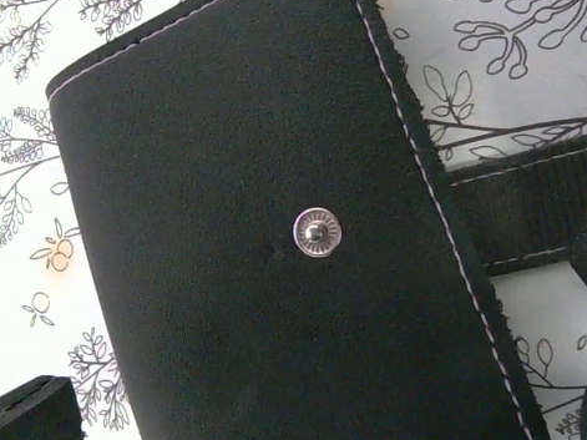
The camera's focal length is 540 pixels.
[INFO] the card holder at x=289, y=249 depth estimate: 10.1cm
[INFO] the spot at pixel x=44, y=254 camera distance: 14.4cm
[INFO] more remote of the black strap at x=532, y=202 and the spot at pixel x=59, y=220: the spot at pixel x=59, y=220
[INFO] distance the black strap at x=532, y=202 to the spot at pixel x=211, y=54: 6.8cm
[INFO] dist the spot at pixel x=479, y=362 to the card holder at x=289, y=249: 3.9cm
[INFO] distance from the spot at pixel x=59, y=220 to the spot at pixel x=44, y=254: 1.1cm
